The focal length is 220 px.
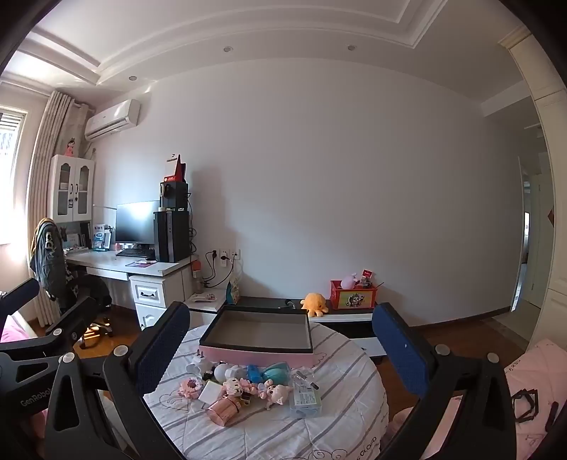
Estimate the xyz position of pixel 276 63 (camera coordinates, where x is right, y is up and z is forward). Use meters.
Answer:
(-0.028, 1.678, 1.538)

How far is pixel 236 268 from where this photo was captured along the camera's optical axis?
1.727 metres

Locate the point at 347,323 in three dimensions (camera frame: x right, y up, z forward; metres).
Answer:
(0.454, -0.548, 1.352)

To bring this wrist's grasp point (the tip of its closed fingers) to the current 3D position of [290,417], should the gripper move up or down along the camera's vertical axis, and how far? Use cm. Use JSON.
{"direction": "down", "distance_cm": 28.8}

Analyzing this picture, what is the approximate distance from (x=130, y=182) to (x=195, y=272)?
1.163m

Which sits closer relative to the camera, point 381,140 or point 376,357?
point 376,357

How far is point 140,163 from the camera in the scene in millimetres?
1707

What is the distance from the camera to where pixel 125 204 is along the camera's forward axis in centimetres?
158.8

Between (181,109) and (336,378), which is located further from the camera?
(181,109)

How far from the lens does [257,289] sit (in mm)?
1737

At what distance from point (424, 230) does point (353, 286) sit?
843 mm

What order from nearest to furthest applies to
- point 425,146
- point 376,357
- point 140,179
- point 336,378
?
1. point 336,378
2. point 376,357
3. point 425,146
4. point 140,179

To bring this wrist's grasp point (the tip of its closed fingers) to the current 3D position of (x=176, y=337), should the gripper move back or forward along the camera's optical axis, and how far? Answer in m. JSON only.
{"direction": "back", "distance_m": 0.035}

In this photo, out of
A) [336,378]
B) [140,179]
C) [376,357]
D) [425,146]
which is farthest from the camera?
[140,179]

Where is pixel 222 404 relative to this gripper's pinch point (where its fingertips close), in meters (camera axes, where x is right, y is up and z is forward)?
(-0.102, -0.248, 0.167)

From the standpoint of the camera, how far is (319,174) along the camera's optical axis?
64.09 inches

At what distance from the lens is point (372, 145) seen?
1576 mm

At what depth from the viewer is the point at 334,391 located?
37.5 cm

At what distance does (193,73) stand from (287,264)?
2.100m

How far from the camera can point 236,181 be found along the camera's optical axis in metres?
1.669

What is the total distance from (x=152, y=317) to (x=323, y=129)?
1.923 m

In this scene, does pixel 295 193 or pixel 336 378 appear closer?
pixel 336 378

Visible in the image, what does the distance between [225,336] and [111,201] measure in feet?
6.909

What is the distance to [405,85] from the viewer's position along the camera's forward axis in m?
1.469

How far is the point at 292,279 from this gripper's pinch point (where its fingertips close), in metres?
1.608

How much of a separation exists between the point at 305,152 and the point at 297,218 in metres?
0.531

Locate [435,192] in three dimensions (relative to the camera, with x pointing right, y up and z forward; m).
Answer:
(1.404, 0.448, 1.568)
